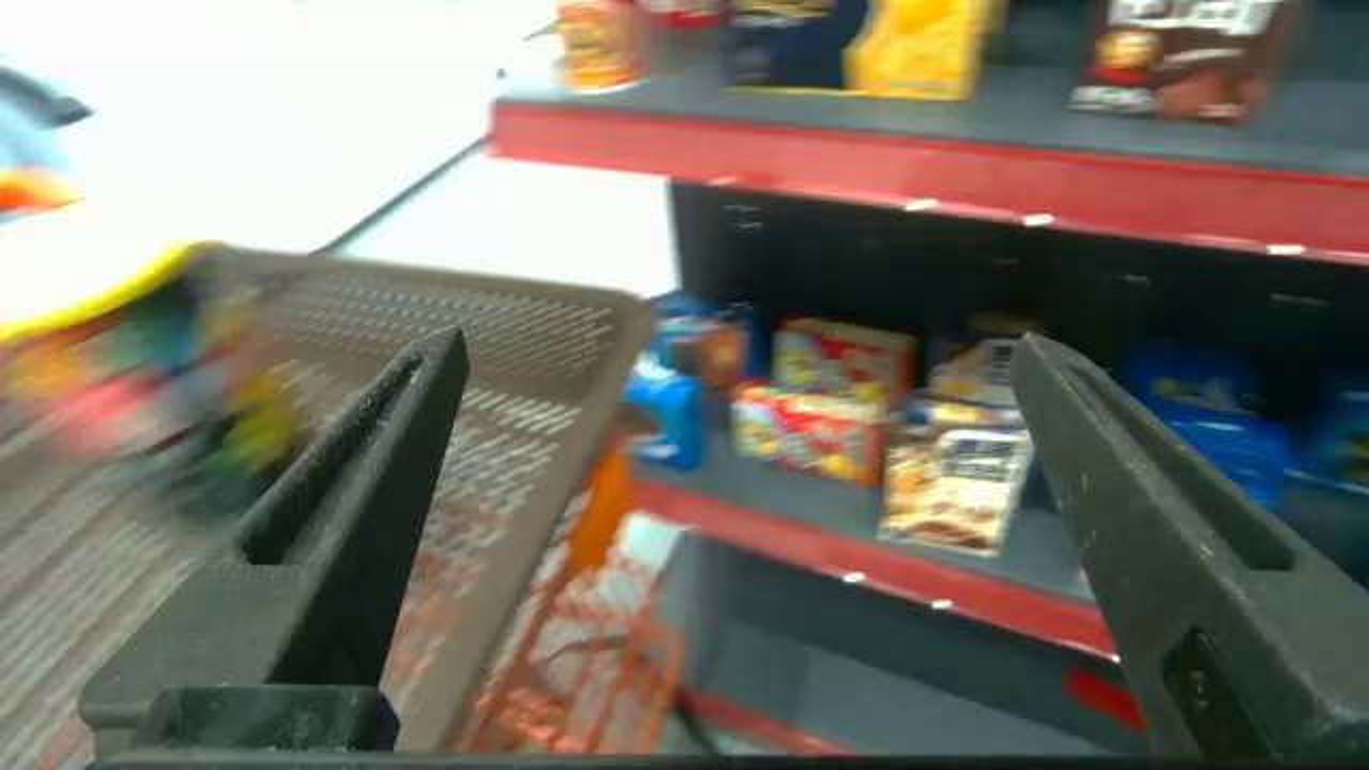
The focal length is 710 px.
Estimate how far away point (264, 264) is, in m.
0.465
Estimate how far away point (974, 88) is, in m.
0.446
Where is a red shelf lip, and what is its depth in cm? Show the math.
Location: (1271, 212)
Edges: (928, 211), (935, 140)
Apparent size = √((935 − 928)² + (211 − 140)²) = 71 px
Actual size ≈ 3.8 cm
Depth = focal length × actual size / apparent size = 710 × 3.8 / 71 = 38.0 cm
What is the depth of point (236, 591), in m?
0.075
